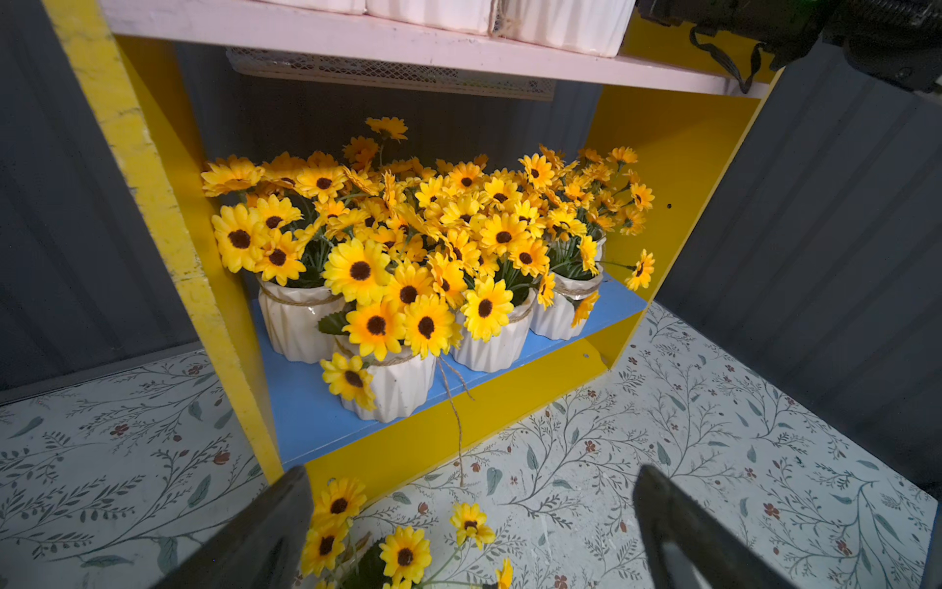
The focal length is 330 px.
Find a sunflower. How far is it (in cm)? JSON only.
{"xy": [354, 273], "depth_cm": 19.3}
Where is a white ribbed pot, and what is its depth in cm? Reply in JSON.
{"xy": [551, 324], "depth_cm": 38.3}
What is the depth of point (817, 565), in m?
0.386
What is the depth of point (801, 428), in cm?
53.8
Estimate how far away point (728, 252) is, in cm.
68.0
